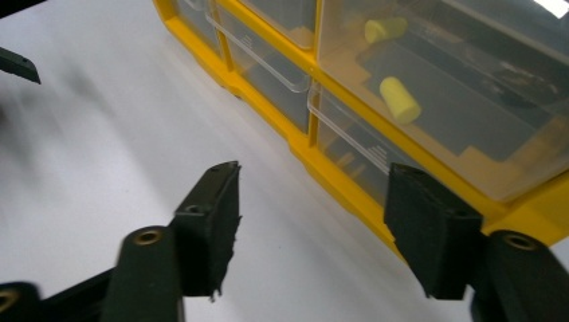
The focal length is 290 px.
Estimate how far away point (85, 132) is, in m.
0.300
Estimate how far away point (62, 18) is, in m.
0.392
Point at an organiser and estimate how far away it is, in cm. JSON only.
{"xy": [455, 66], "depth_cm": 10.4}
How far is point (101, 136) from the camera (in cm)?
29.7
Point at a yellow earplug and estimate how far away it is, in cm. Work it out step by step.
Location: (404, 106)
Edges: (384, 79), (413, 121)
Size in pixels = √((413 - 384)² + (121 - 79)²) = 51 px
True size ≈ 2.3 cm
Depth = focal length × true size / size in pixels = 290 × 2.3 / 51 = 13.1 cm
